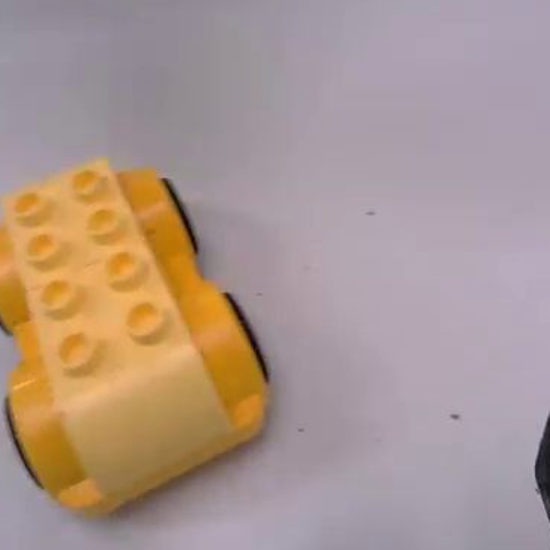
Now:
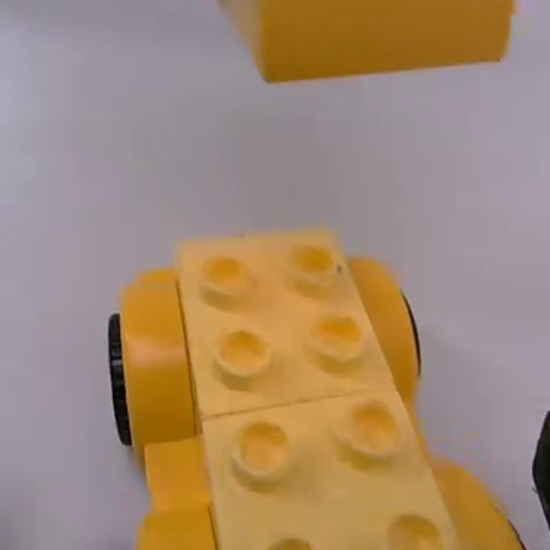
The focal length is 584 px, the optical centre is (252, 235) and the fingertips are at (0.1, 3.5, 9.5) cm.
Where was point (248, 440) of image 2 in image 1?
[48, 293]
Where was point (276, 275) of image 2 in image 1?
[64, 195]
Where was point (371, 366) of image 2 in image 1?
[127, 233]
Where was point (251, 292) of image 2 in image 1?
[46, 210]
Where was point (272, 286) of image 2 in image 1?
[61, 203]
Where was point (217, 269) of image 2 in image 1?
[23, 202]
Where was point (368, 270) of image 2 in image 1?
[134, 176]
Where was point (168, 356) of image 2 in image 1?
[8, 268]
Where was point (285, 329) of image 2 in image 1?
[71, 227]
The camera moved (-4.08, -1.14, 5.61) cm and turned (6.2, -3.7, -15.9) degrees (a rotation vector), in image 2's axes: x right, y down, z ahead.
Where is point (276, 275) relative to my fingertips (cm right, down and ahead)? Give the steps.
Match in image 1: (64, 195)
Lens distortion: small
Without the rotation = (64, 195) rotated by (-6.2, 3.7, 15.9) degrees = (114, 214)
Shift in x = 114 - 276 = -162 px
Pixels from centre = 114 - 252 = -138 px
Depth = (focal length * move right - pixels from centre * move ahead) / shift = (584 * (-4.08) - (-138) * 5.61) / (-162) = (-2382.72 - (-774.18)) / (-162) = -1608.54 / (-162) = 9.9 cm
Right of the camera = (x - centre x) * depth / focal length = (276 - 252) * 9.9 / 584 = 0.4 cm
Down from the camera = (y - centre y) * depth / focal length = (275 - 235) * 9.9 / 584 = 0.7 cm
From the fingertips = (right, down, depth) - fingertips = (0.4, 0.7, 9.9) - (0.1, 3.5, 9.5) = (0.3, -2.8, 0.4) cm
Between the fingers? no
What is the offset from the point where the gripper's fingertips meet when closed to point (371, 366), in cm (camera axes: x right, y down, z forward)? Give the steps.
Match in image 1: (127, 233)
Lens distortion: small
Without the rotation = (127, 233) rotated by (-6.2, 3.7, 15.9) degrees = (162, 266)
Shift in x = 162 - 371 = -209 px
Pixels from centre = 162 - 252 = -90 px
Depth = (focal length * move right - pixels from centre * move ahead) / shift = (584 * (-4.08) - (-90) * 5.61) / (-209) = (-2382.72 - (-504.9)) / (-209) = -1877.82 / (-209) = 9.0 cm
Right of the camera = (x - centre x) * depth / focal length = (371 - 252) * 9.0 / 584 = 1.8 cm
Down from the camera = (y - centre y) * depth / focal length = (366 - 235) * 9.0 / 584 = 2.0 cm
From the fingertips = (right, down, depth) - fingertips = (1.8, 2.0, 9.0) - (0.1, 3.5, 9.5) = (1.7, -1.5, -0.5) cm
Between the fingers? maybe
